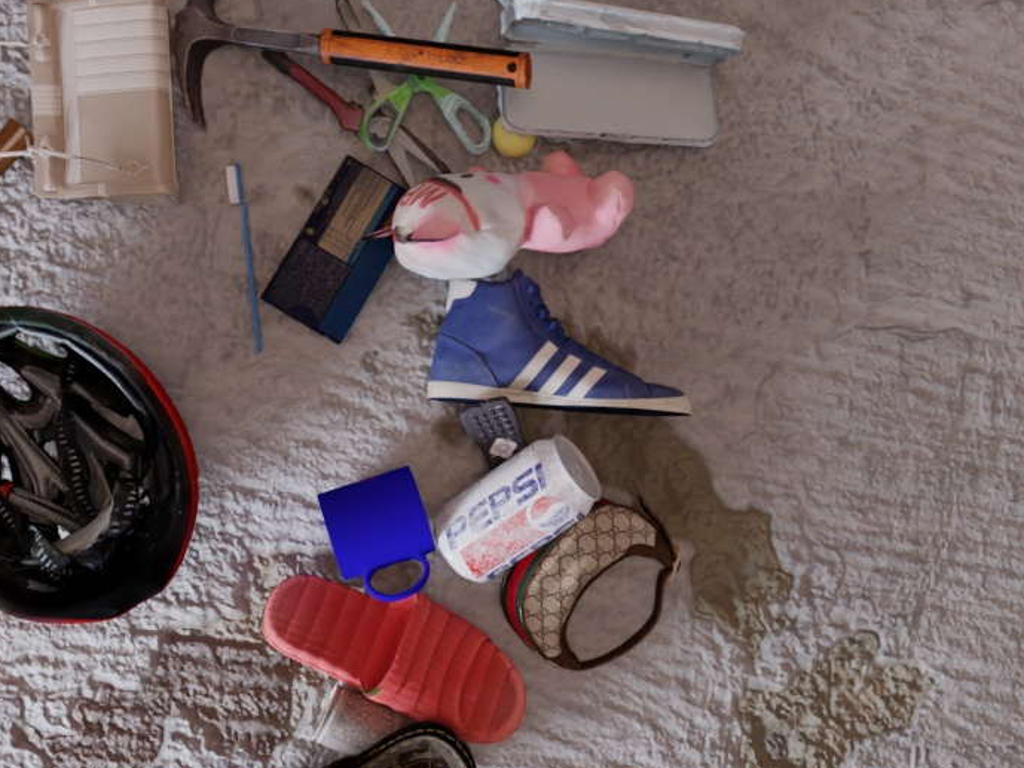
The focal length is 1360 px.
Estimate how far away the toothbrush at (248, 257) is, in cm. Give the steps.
Opposite edges: (230, 163), (261, 350)
Actual size across the line of sight ≈ 16.7 cm
Size in pixels = √((261 − 230)² + (350 − 163)²) = 190 px
Depth = focal length × actual size / size in pixels = 1360 × 16.7 / 190 = 119.5 cm
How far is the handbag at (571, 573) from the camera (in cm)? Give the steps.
Opposite edges: (519, 638), (666, 529)
Actual size across the line of sight ≈ 16.5 cm
Size in pixels = √((666 − 519)² + (638 − 529)²) = 183 px
Depth = focal length × actual size / size in pixels = 1360 × 16.5 / 183 = 122.6 cm
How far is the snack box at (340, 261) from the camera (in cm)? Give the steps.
Opposite edges: (387, 176), (299, 322)
Actual size across the line of sight ≈ 15.1 cm
Size in pixels = √((387 − 299)² + (322 − 176)²) = 170 px
Depth = focal length × actual size / size in pixels = 1360 × 15.1 / 170 = 120.8 cm
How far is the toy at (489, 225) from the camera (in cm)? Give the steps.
Opposite edges: (376, 233), (629, 180)
Actual size across the line of sight ≈ 22.1 cm
Size in pixels = √((629 − 376)² + (233 − 180)²) = 258 px
Depth = focal length × actual size / size in pixels = 1360 × 22.1 / 258 = 116.5 cm
